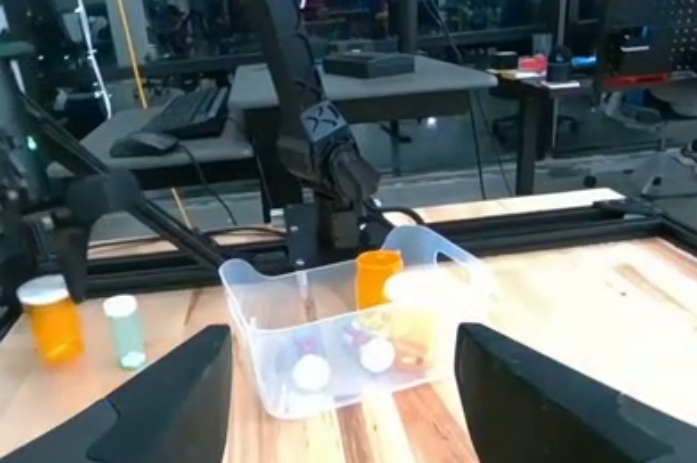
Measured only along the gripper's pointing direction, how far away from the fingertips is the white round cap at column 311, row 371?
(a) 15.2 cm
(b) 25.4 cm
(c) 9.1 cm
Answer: b
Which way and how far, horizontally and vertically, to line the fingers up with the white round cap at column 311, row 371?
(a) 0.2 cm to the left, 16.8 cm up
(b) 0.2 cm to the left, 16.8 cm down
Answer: b
